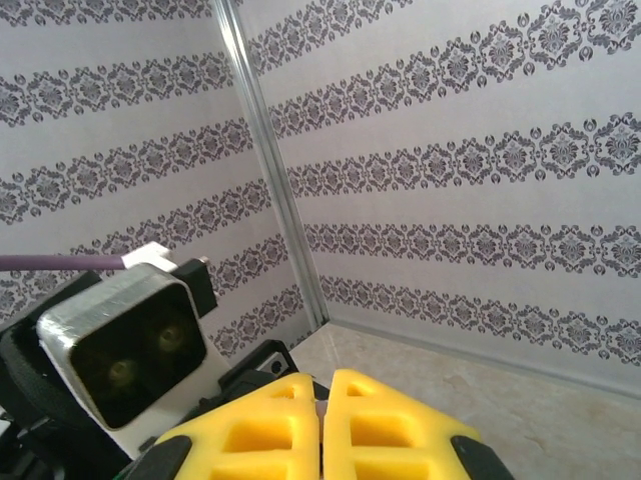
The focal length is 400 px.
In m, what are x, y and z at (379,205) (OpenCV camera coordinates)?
(0.109, -0.073, 0.742)

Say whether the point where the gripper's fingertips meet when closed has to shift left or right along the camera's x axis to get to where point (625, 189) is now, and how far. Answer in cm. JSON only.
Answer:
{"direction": "right", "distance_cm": 36.0}

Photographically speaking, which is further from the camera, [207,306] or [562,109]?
[562,109]

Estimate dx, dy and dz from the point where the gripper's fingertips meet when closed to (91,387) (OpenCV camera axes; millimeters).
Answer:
(-70, 8, 24)

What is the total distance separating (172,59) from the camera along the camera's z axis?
0.738m

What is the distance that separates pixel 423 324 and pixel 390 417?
0.747 metres

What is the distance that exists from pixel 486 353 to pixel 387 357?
0.178 metres

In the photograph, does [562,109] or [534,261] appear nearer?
[562,109]

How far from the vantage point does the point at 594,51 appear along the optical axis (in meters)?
0.431

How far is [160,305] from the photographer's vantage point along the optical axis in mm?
130

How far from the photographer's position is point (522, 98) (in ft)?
1.640

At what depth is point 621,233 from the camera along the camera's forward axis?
18.94 inches

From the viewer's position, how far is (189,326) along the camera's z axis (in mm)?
142

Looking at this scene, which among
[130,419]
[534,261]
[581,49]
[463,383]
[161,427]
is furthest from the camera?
[463,383]

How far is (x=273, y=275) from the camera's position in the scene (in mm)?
923

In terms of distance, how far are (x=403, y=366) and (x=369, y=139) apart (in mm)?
414

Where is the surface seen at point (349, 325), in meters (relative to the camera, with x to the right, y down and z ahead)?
(0.066, 0.190, 0.920)

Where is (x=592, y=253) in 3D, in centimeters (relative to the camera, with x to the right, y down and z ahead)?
(35.7, 1.2, 51.3)

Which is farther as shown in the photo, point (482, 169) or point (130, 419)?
point (482, 169)

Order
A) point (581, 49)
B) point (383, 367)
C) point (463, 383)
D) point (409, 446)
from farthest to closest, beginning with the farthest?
point (383, 367)
point (463, 383)
point (581, 49)
point (409, 446)

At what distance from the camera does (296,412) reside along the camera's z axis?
0.071m

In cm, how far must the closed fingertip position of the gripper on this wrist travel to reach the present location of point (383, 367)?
67.8

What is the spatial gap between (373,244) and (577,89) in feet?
1.412

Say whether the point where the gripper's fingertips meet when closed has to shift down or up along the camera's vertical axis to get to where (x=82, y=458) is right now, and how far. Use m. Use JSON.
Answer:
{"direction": "down", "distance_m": 0.075}

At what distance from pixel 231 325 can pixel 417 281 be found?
0.405 m

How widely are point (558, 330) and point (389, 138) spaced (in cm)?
40.0

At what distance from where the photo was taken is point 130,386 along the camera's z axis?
12.8 cm
